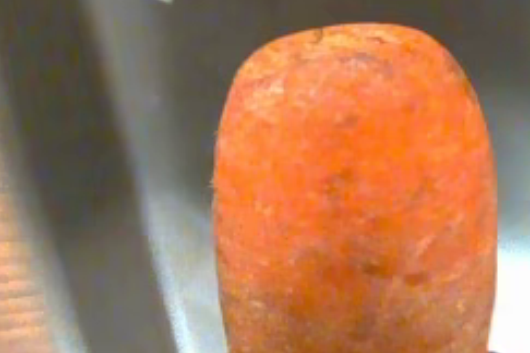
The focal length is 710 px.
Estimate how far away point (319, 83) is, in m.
0.067
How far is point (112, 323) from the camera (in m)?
0.130
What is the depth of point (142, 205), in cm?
12.5
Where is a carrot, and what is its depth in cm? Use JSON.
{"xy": [354, 190], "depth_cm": 6.5}
